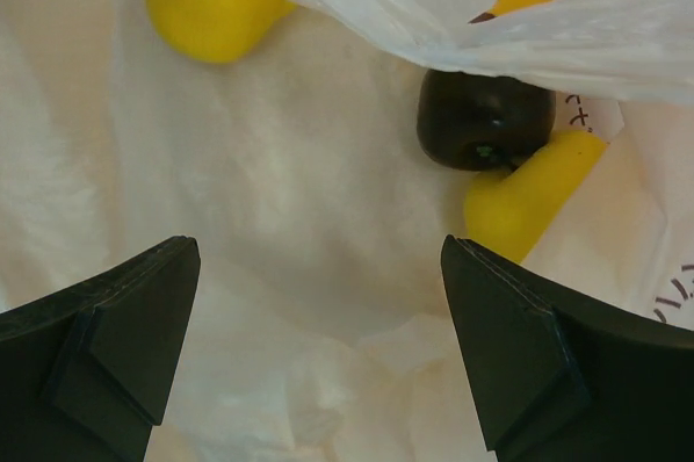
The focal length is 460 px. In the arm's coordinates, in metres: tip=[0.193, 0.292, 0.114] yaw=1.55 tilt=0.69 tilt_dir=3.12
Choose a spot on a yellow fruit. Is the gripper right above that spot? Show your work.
Yellow fruit: pixel (208, 14)
Spot straight below the gripper: (314, 180)
Offset right in the picture ≈ -0.045 m
Offset up in the picture ≈ 0.081 m
Picture right, in the arm's axes = (cos(yaw), sin(yaw)) = (cos(1.55), sin(1.55)) = (0.021, 1.000)
Picture up, in the arm's axes = (-sin(yaw), cos(yaw)) = (-1.000, 0.021)
Move = offset right · picture right + offset up · picture up = -0.045 · (0.021, 1.000) + 0.081 · (-1.000, 0.021) = (-0.082, -0.043) m
Target = tip + move = (0.193, 0.292) + (-0.082, -0.043) = (0.111, 0.249) m
Length of the move = √((-0.082)² + (-0.043)²) = 0.093 m
Lined up (within 0.02 m)? 0.093 ≥ 0.02, so no
